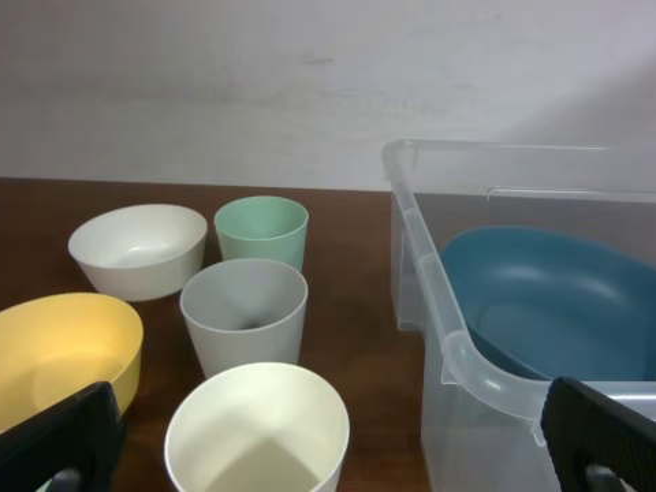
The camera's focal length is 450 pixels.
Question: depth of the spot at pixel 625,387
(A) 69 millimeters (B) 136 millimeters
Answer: B

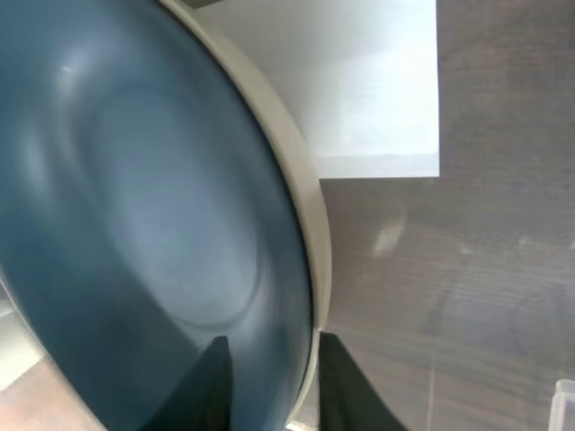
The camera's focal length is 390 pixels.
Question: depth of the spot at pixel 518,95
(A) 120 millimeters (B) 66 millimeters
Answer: A

